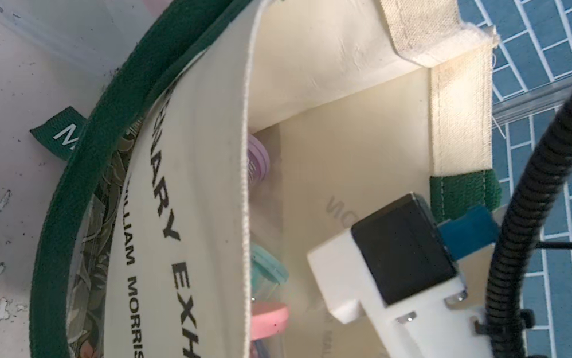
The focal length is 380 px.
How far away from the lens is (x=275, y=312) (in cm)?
26.8

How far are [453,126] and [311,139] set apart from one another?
0.287 feet

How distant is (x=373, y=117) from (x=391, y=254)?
0.467 ft

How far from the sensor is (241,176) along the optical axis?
86 mm

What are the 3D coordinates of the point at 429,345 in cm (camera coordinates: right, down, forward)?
(4.6, 5.2, 12.5)

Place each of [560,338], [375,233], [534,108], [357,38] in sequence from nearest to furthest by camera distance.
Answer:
1. [375,233]
2. [357,38]
3. [560,338]
4. [534,108]

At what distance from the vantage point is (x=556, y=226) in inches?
31.85

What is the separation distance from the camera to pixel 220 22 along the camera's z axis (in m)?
0.153

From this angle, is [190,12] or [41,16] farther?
[41,16]

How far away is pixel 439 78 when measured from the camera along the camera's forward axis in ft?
0.762

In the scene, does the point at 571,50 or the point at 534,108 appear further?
the point at 534,108

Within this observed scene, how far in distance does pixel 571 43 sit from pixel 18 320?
94.4 cm

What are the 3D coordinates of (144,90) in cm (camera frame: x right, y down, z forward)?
(-6.0, -3.4, 16.3)

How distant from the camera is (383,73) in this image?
0.237 metres

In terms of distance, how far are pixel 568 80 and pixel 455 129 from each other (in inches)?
31.78

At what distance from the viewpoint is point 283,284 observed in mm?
279

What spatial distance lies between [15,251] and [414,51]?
26.0 centimetres

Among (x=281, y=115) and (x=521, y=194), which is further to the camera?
(x=281, y=115)

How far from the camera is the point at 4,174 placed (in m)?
0.237

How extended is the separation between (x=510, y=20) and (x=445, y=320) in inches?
30.32

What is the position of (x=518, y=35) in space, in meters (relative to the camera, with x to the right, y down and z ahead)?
(0.411, -0.231, 0.786)

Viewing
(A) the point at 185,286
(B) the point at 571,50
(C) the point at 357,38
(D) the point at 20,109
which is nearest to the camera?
(A) the point at 185,286

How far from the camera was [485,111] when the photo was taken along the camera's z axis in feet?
0.759
